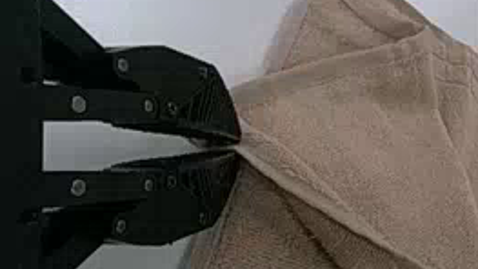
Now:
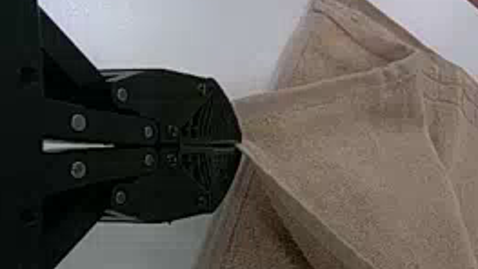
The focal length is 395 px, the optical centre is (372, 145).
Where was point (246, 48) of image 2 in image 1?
[238, 20]
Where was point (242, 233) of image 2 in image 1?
[235, 224]
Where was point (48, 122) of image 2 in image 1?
on the gripper
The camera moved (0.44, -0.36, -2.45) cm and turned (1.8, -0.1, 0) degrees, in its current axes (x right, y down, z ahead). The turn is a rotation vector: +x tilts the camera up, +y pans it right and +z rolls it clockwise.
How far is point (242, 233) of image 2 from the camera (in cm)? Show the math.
In image 1: (235, 224)
Lens distortion: small
Corrected for the turn = (235, 224) rotated by (-1.8, 0.1, 0) degrees = (235, 237)
Shift in x = 235 - 242 = -7 px, too small to triangulate
Estimated depth: about 21.9 cm
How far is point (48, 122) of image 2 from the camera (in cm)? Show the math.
In image 1: it moves with the camera, so can't triangulate
Estimated depth: about 10.0 cm
